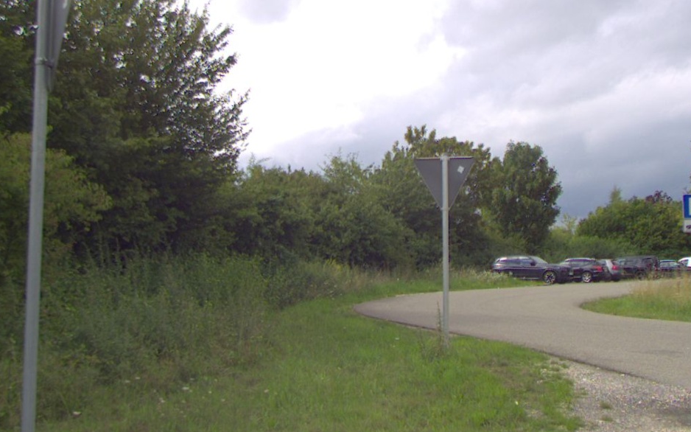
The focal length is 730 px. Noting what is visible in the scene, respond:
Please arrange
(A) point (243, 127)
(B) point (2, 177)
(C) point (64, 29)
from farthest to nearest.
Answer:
(A) point (243, 127), (B) point (2, 177), (C) point (64, 29)

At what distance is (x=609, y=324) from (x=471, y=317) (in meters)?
2.95

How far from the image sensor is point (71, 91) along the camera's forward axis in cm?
1410

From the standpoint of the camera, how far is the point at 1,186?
8389mm

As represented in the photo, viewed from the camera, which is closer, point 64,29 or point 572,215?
point 64,29

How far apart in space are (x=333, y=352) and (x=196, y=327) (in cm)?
203

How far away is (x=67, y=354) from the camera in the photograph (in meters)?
7.36

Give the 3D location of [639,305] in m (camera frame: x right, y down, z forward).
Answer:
(7.92, 2.35, 20.15)

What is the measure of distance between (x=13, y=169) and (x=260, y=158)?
16095 mm

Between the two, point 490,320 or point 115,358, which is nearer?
point 115,358

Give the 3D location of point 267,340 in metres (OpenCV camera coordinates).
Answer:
(-1.27, 1.95, 11.74)

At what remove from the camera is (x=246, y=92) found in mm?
17373

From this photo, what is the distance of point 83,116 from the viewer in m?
15.0

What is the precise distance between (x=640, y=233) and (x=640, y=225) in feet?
3.21

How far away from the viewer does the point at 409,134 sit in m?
50.0

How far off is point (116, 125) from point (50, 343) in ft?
26.9

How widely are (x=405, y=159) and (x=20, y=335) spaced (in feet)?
128

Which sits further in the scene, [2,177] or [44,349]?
[2,177]

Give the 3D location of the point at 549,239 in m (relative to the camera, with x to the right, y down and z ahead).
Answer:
(18.79, 2.10, 68.85)

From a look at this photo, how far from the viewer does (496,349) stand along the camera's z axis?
413 inches

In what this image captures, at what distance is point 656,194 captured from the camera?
255 feet

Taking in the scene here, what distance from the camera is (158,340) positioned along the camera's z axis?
878 cm

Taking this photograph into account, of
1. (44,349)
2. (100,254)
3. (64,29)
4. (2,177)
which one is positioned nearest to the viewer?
(64,29)
